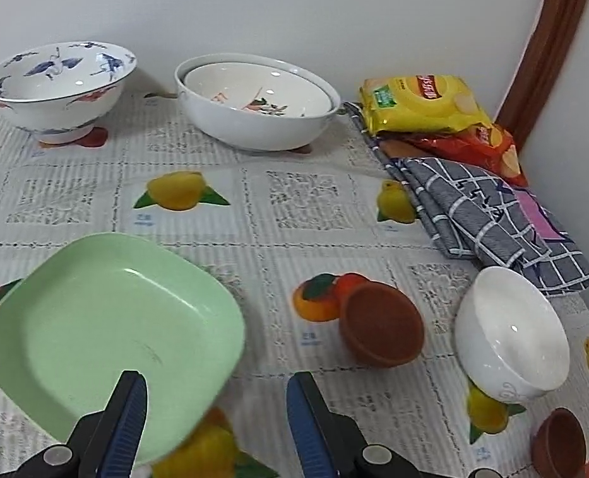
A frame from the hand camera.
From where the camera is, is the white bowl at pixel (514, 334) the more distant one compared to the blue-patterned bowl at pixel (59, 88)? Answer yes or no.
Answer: No
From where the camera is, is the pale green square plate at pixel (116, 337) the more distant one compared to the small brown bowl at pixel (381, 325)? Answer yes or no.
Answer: No
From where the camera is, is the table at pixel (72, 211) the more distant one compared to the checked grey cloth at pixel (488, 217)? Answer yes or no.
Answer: No
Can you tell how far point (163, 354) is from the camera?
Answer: 22.8 cm
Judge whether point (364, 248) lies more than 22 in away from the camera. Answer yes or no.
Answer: No
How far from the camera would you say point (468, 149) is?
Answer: 53.2 cm
